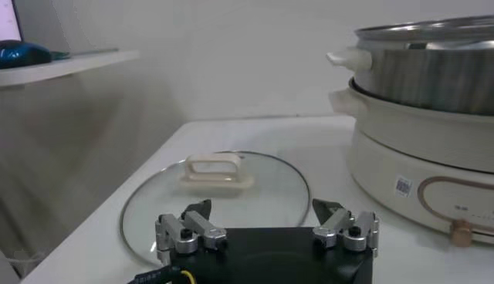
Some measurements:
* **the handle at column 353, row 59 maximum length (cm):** 5
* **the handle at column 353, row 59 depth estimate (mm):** 307
